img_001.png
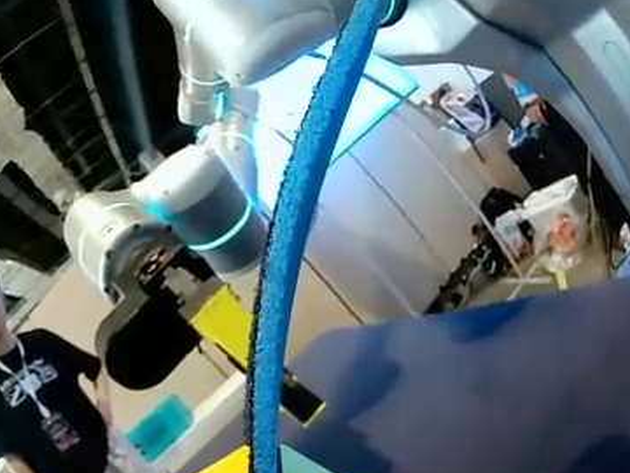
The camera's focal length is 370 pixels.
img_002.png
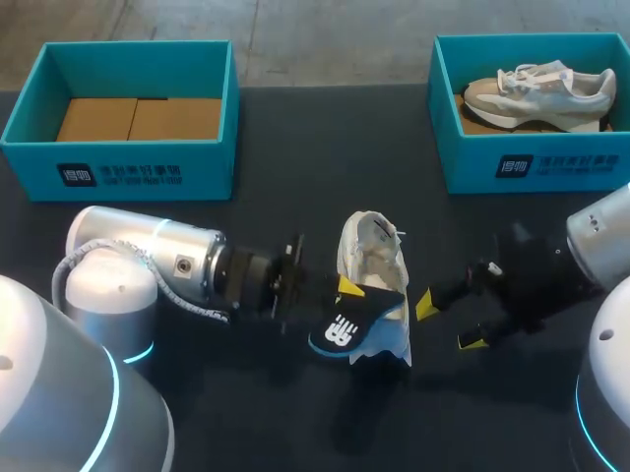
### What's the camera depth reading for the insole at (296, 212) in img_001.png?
Approximately 7.0cm

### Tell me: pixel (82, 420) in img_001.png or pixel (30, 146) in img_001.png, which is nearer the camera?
Pixel (82, 420) in img_001.png

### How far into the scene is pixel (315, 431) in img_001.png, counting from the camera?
Approximately 47.3cm

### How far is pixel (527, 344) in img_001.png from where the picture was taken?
Approximately 30.6cm

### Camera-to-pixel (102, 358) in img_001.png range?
Approximately 22.3cm

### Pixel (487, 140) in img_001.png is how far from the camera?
Approximately 255.1cm

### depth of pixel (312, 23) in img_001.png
Approximately 35.4cm

